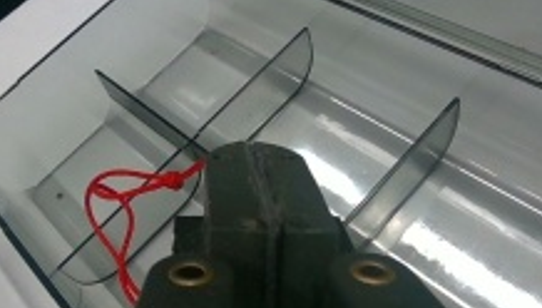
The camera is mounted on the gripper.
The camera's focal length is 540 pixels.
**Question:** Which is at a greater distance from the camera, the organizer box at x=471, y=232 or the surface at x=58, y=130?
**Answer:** The surface at x=58, y=130.

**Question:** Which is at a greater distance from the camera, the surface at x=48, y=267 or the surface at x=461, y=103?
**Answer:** The surface at x=461, y=103.

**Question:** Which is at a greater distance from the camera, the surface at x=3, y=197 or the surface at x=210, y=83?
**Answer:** The surface at x=210, y=83.

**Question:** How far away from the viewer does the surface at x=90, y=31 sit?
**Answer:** About 190 mm.

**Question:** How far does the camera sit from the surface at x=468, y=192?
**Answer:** About 171 mm.

